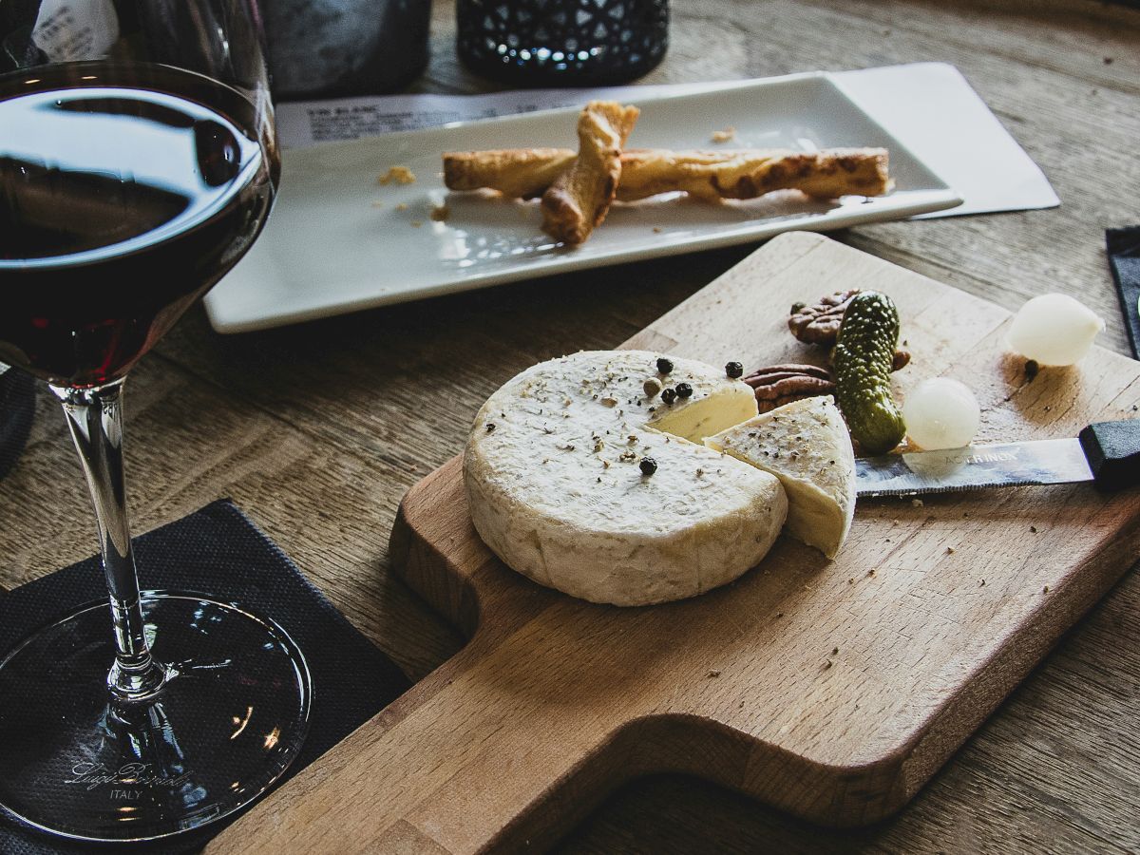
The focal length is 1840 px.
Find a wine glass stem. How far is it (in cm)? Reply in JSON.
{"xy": [113, 532], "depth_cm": 50.7}
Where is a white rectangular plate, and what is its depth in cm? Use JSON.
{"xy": [502, 238], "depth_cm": 72.2}
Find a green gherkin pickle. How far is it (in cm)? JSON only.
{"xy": [868, 371], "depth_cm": 60.2}
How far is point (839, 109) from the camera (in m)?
0.80
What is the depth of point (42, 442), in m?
0.62
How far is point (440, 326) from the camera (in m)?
0.68
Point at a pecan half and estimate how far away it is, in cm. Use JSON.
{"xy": [828, 323], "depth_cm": 63.3}
